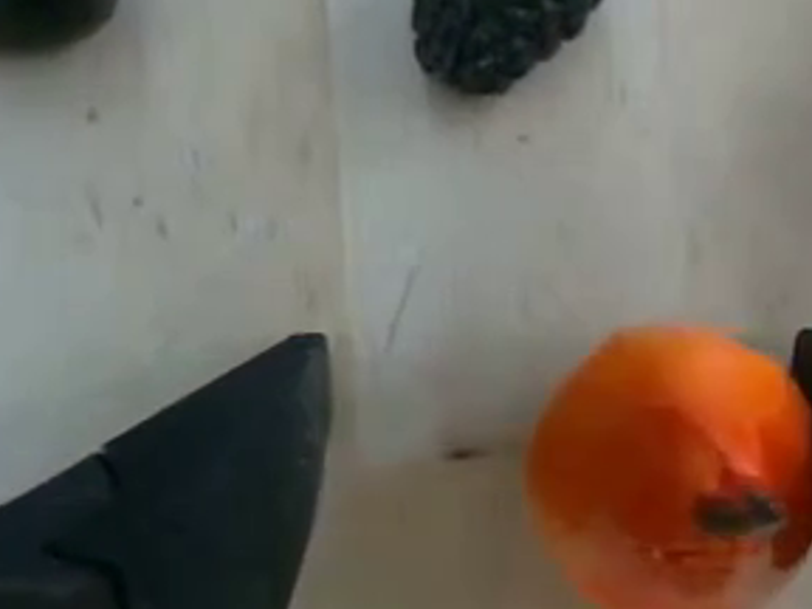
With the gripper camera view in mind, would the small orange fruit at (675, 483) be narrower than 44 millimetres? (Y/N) Y
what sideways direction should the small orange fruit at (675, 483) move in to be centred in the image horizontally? left
